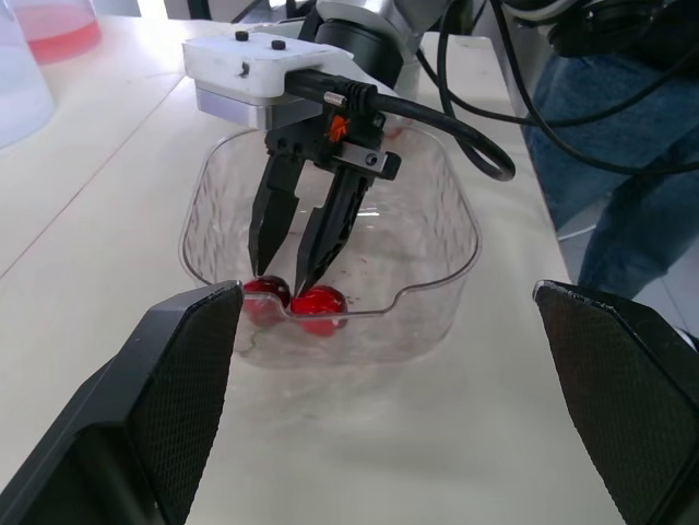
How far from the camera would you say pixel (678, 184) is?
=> 27.7 in from the camera.
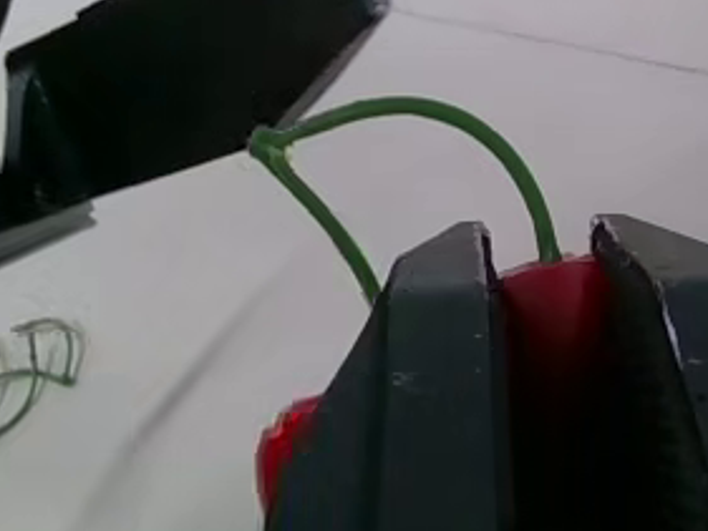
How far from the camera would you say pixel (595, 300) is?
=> 3.3 in from the camera.
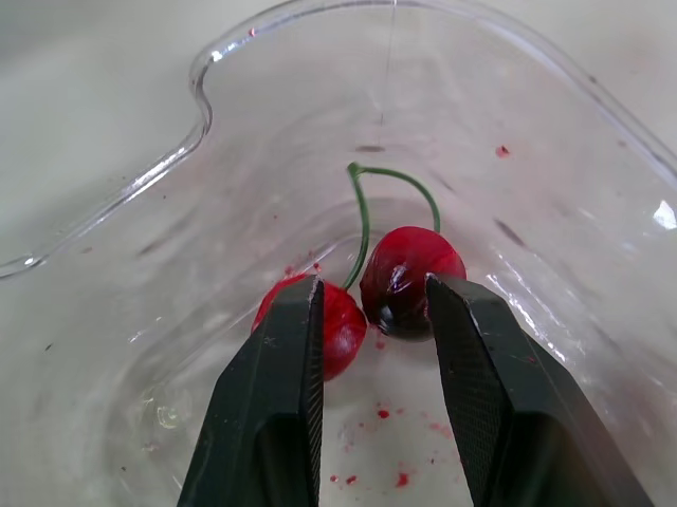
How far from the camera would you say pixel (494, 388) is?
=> 2.4 in from the camera.
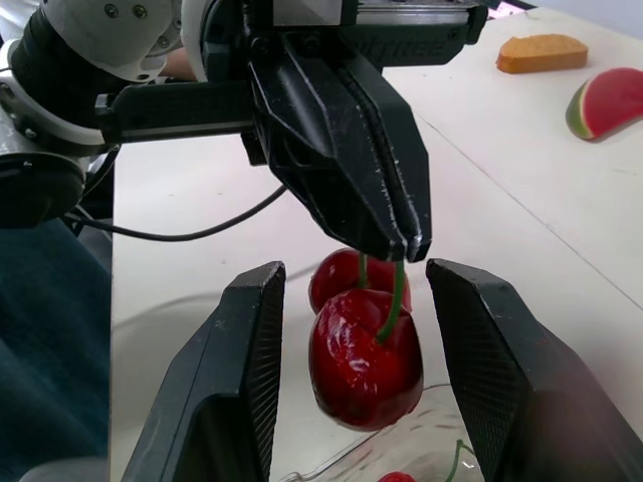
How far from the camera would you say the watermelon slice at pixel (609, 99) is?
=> 17.1 in from the camera.
